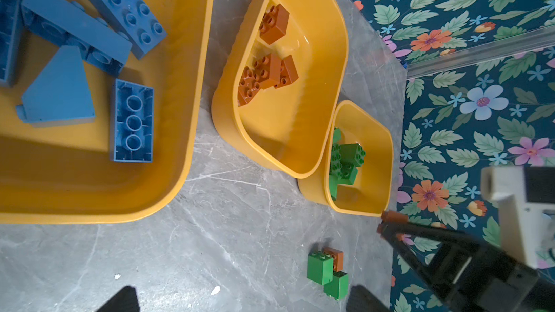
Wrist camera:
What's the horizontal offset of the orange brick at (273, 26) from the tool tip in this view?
I need to move sideways to line up with the orange brick at (273, 26), and the move is 39 mm right.
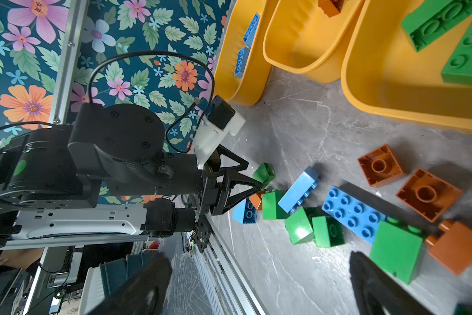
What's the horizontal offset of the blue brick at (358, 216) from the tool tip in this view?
I need to move sideways to line up with the blue brick at (358, 216), and the move is 111 mm right.
